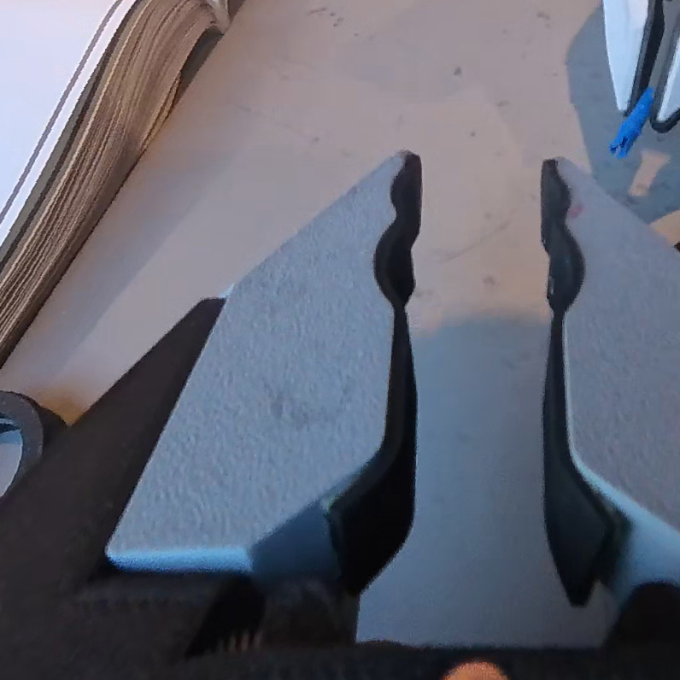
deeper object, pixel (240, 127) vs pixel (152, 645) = pixel (240, 127)
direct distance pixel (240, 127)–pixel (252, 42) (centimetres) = 5
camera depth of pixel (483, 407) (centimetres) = 18
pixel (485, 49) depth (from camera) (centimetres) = 24
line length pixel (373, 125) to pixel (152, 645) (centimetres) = 20
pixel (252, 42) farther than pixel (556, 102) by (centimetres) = 6
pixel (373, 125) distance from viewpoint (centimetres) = 24
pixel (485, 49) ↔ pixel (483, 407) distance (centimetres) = 14
